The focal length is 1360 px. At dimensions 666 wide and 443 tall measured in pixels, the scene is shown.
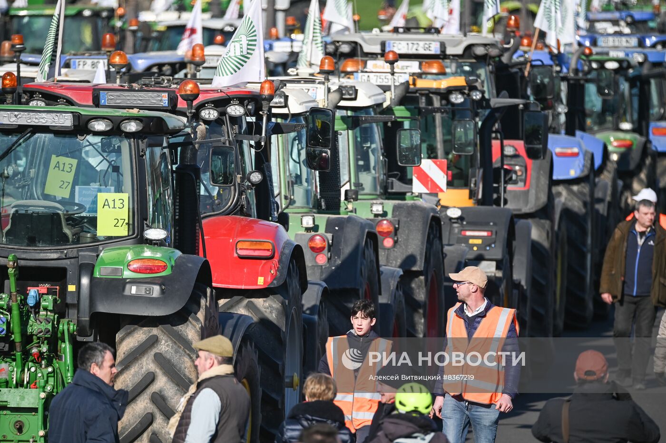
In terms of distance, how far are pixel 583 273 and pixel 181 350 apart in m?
10.5

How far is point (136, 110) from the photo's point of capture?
7773mm

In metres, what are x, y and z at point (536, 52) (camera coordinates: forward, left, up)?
(19.77, -2.96, 2.46)

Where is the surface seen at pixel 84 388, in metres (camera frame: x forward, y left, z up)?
(6.41, 1.17, -0.79)

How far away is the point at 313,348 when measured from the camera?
9695 millimetres

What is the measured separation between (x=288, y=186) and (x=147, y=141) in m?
3.53

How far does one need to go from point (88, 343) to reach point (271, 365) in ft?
7.29

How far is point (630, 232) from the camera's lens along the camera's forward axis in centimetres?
1231

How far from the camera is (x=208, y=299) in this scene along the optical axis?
745 centimetres

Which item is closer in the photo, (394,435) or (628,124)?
(394,435)

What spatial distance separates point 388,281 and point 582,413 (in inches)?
200

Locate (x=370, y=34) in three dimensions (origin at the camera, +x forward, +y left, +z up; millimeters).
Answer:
(15688, -431, 2153)

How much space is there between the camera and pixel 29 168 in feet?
24.2

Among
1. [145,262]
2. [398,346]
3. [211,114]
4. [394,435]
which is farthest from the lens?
[398,346]

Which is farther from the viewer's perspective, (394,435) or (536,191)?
(536,191)

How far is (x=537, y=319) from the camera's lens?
15.2m

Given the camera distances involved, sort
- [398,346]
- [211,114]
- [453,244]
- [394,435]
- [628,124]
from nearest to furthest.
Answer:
[394,435] → [211,114] → [398,346] → [453,244] → [628,124]

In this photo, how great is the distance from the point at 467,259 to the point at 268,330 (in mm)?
5296

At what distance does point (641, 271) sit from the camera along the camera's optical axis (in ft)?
40.2

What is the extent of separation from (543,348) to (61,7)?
613 cm

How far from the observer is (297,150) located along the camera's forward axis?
1118cm

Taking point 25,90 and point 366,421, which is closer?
point 366,421

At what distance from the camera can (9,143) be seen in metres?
7.46
